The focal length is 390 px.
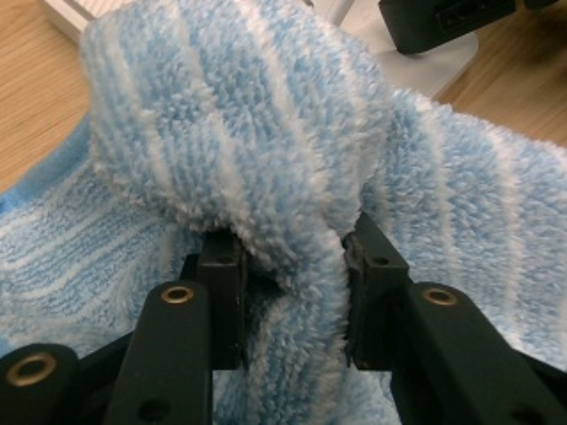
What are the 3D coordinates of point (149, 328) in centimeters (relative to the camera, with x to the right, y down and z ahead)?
(-2.1, 1.8, 5.9)

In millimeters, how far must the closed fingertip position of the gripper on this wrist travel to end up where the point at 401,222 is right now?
34

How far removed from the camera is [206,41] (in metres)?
0.084

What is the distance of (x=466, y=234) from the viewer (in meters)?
0.110

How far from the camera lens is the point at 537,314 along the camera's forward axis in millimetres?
113

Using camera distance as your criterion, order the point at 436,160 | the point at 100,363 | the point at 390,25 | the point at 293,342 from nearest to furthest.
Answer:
the point at 100,363 < the point at 293,342 < the point at 436,160 < the point at 390,25

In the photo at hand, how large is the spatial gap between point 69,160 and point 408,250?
0.373ft

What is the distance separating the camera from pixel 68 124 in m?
0.150

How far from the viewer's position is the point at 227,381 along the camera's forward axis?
8.8 centimetres

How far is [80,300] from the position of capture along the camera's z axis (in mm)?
105

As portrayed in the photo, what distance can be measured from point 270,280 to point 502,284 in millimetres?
68

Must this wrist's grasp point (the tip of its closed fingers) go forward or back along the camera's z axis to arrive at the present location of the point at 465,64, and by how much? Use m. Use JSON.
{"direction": "forward", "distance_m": 0.058}

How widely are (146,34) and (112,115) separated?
2.0 cm

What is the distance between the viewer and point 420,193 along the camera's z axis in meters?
0.106

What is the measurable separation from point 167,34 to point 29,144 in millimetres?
98

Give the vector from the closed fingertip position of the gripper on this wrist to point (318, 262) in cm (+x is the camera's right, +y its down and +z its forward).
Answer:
(0.8, 0.3, -3.0)

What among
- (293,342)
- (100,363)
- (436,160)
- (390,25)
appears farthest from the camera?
(390,25)

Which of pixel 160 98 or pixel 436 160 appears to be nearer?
pixel 160 98

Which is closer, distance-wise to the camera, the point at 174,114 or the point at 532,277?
the point at 174,114

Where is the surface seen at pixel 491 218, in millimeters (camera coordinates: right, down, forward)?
(55, 2, 108)

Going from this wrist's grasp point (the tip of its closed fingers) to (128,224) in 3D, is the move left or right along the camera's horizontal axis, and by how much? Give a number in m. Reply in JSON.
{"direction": "left", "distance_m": 0.048}

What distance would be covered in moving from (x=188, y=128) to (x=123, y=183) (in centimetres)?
2.0

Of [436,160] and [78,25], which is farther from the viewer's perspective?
[78,25]

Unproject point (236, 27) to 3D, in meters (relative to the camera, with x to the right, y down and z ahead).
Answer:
(-0.011, -0.041, 0.084)

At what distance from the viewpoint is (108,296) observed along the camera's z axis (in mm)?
106

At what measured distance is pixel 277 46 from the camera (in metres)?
0.084
